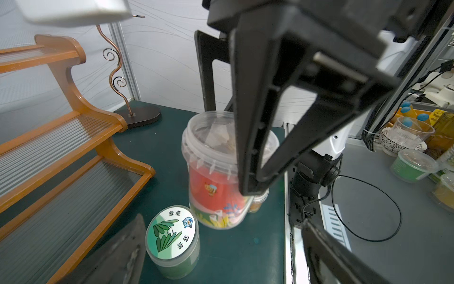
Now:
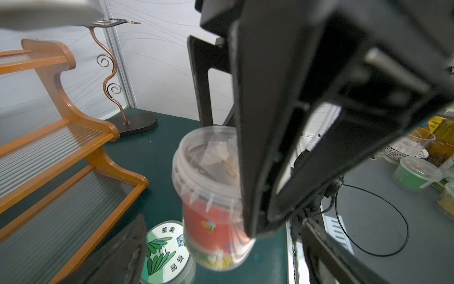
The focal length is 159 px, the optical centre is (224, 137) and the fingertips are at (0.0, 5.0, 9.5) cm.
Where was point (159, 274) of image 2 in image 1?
[167, 251]
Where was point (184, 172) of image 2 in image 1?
[192, 144]
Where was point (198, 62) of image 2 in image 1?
[204, 53]
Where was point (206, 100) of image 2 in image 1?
[210, 87]
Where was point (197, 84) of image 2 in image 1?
[203, 73]
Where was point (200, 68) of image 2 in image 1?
[205, 59]
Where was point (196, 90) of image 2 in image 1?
[201, 79]
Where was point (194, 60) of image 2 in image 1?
[201, 52]
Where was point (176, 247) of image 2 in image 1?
[182, 228]
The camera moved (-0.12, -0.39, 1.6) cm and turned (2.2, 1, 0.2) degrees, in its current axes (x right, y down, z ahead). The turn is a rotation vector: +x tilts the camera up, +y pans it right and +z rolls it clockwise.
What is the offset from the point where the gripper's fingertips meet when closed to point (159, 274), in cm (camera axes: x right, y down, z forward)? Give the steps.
Same point in image 1: (167, 251)
Lens distortion: small
Corrected for the turn = (167, 251) rotated by (-2.2, -1, -0.2) degrees = (163, 262)
Disparity in y = 262 - 274 = -12 px
Pixels from centre = 262 - 137 = 125 px
Depth = (focal length * move down - pixels from centre * move ahead) / disparity = (159 * (-0.39) - 125 * 1.6) / (-12) = (-62.01 - 200) / (-12) = -262.01 / (-12) = 21.8 cm
Right of the camera: about -8.9 cm
Down from the camera: about 17.6 cm
From the fingertips = (right, down, depth) - fingertips = (-8.9, 17.6, 21.8) - (0.0, 5.0, 9.5) = (-8.9, 12.6, 12.3) cm
Between the fingers? no
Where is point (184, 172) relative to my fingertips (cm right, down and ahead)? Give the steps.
Same point in image 1: (192, 144)
Lens distortion: small, but non-square pixels can throw off triangulation
Depth by eye: about 8.3 cm
Right of the camera = (x - centre x) * depth / focal length = (184 - 224) * 8.3 / 159 = -2.1 cm
Down from the camera = (y - centre y) * depth / focal length = (172 - 137) * 8.3 / 159 = 1.8 cm
From the fingertips = (right, down, depth) - fingertips = (-2.1, 1.8, 8.3) - (0.0, 5.0, 9.5) = (-2.1, -3.2, -1.2) cm
Between the fingers? no
